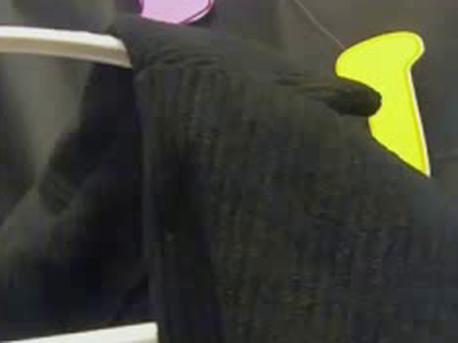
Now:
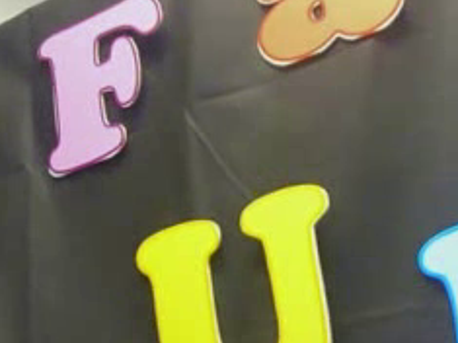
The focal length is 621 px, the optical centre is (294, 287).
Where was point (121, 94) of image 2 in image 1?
out of view
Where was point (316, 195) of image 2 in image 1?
[411, 41]
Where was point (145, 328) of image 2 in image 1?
hidden
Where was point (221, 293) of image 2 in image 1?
hidden
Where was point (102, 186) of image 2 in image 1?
[193, 47]
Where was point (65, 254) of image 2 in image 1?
hidden
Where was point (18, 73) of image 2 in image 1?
out of view
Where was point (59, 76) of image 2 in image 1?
out of view
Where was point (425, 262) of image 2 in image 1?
out of view
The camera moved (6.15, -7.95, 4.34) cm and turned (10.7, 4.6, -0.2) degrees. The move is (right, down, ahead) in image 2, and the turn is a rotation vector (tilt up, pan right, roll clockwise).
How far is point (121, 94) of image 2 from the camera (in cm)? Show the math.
In image 1: out of view, so can't triangulate
Depth by eye ≈ 92.0 cm
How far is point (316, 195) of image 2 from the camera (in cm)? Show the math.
In image 1: (411, 41)
Lens distortion: too large to triangulate
Depth by eye ≈ 73.5 cm
